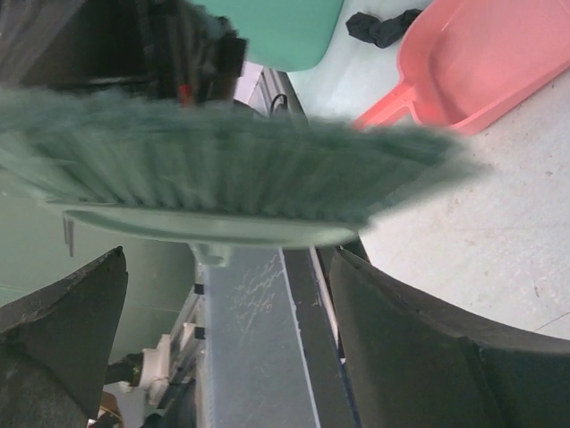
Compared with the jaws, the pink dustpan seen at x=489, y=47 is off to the right.
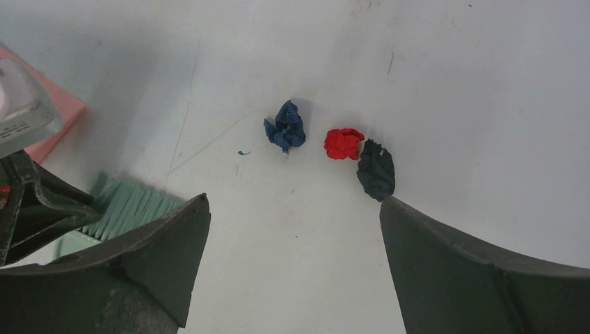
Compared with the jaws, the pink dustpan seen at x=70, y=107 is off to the left.
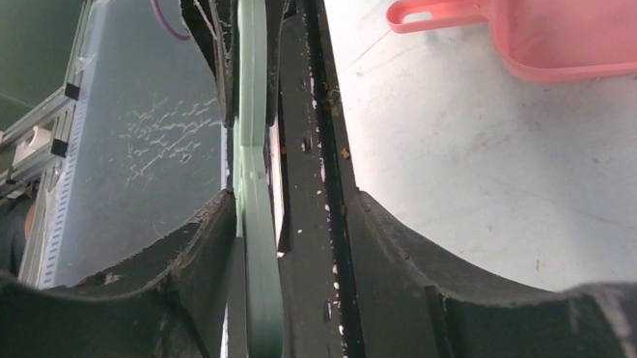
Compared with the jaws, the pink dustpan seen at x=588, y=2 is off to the right.
